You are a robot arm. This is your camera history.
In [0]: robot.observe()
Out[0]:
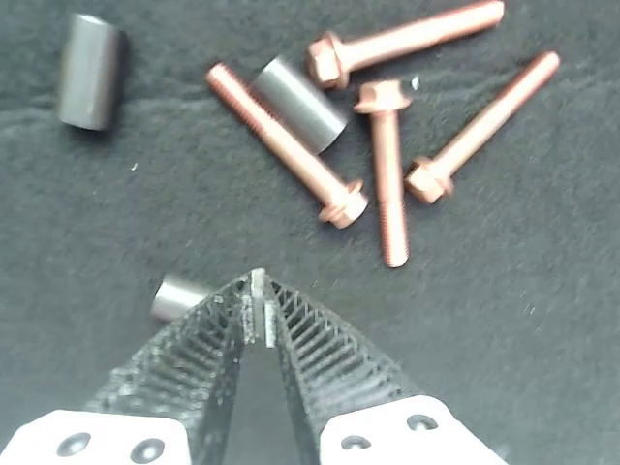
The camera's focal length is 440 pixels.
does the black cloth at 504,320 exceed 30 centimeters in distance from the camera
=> no
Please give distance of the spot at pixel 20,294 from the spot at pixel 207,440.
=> approx. 12.5 centimeters
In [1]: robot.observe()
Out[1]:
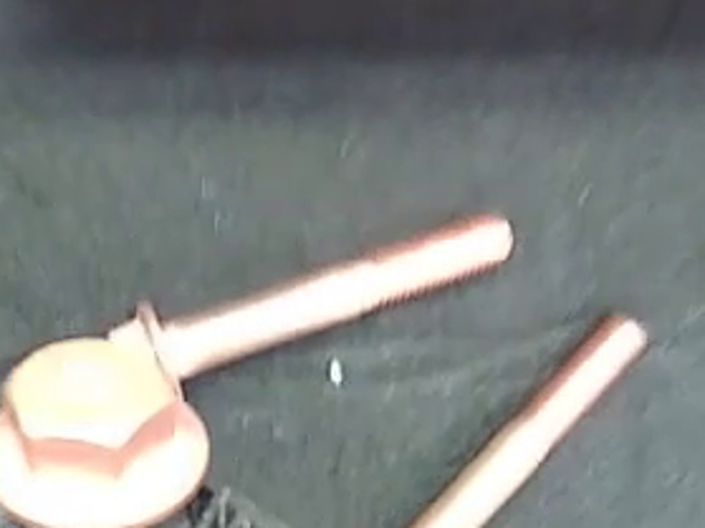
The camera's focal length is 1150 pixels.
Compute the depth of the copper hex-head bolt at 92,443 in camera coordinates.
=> approx. 10.2 centimeters
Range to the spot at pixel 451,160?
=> approx. 19.9 centimeters
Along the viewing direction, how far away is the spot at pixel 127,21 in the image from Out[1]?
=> approx. 18.1 centimeters
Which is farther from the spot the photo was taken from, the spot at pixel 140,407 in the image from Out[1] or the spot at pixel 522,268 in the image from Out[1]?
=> the spot at pixel 522,268 in the image from Out[1]
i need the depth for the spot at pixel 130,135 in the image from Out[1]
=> approx. 18.5 centimeters
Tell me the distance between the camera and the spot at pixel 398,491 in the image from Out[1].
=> approx. 21.0 centimeters
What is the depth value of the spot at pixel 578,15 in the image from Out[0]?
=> approx. 16.1 centimeters
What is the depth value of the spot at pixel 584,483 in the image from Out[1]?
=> approx. 21.9 centimeters
